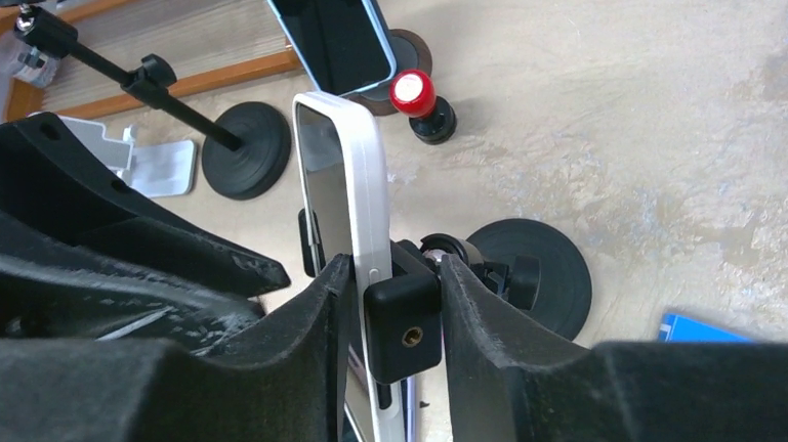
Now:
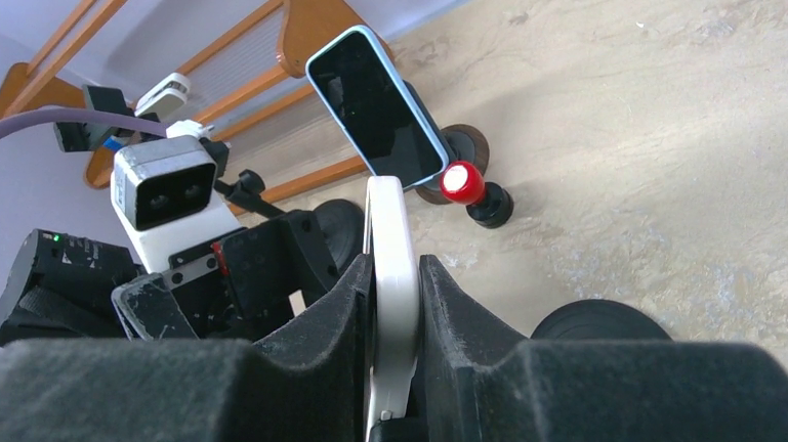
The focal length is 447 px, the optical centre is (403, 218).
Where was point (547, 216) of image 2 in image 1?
[491, 135]
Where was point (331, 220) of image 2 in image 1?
[249, 125]
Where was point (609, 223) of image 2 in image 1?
[551, 146]
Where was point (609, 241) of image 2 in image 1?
[550, 164]
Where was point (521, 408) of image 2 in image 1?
on the gripper
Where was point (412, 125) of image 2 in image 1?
[361, 23]
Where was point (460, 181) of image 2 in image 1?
[414, 92]
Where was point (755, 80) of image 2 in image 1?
[694, 19]
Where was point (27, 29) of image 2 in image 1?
out of view
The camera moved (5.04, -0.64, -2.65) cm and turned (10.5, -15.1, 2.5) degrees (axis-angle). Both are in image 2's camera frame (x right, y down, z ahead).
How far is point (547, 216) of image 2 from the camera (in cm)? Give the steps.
Same point in image 1: (491, 135)
Lens distortion: small
Corrected for the turn = (491, 135) rotated by (-10.5, 15.1, -2.5) degrees = (618, 208)
Disparity in x = 618 - 547 = 71 px
Pixels from centre = 618 - 403 = 215 px
Depth = (focal length * move right - pixels from centre * move ahead) / disparity = (447 * 5.04 - 215 * (-2.65)) / 71 = (2252.88 - (-569.75)) / 71 = 2822.63 / 71 = 39.8 cm
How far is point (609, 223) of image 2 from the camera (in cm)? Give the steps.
Same point in image 1: (551, 146)
Lens distortion: small
Corrected for the turn = (551, 146) rotated by (-10.5, 15.1, -2.5) degrees = (692, 215)
Disparity in x = 692 - 609 = 83 px
Pixels from centre = 692 - 403 = 289 px
Depth = (focal length * move right - pixels from centre * move ahead) / disparity = (447 * 5.04 - 289 * (-2.65)) / 83 = (2252.88 - (-765.85)) / 83 = 3018.73 / 83 = 36.4 cm
